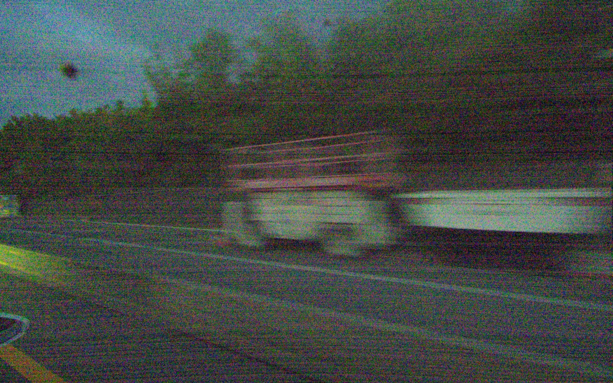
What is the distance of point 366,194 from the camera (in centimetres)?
856

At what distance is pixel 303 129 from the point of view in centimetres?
1338

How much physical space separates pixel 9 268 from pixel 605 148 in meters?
16.0

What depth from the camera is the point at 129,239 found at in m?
11.7

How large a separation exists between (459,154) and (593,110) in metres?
3.63

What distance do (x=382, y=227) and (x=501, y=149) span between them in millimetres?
5138

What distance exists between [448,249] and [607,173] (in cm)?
414

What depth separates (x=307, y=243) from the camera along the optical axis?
9.92 metres

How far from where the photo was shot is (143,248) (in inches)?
374

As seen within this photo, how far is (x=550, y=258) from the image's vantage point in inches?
228

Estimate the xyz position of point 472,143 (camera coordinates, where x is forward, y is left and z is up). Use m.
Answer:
(12.18, -6.44, 2.03)

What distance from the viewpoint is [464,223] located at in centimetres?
663

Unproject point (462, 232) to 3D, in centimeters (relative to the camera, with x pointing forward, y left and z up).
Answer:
(671, -333, -72)

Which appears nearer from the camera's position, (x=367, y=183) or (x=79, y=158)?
(x=367, y=183)

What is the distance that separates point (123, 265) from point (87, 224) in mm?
12837

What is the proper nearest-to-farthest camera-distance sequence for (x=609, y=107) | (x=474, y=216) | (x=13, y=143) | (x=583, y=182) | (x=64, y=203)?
(x=474, y=216) < (x=583, y=182) < (x=609, y=107) < (x=64, y=203) < (x=13, y=143)

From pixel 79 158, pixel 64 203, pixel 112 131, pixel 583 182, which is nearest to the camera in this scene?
pixel 583 182

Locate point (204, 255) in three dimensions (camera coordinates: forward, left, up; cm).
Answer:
(832, 272, -149)

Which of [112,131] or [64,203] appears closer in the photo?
[64,203]

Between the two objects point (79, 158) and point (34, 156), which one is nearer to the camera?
point (79, 158)

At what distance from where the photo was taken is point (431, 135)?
35.7ft

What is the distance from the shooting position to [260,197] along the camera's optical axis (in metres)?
9.61

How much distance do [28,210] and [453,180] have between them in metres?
31.6
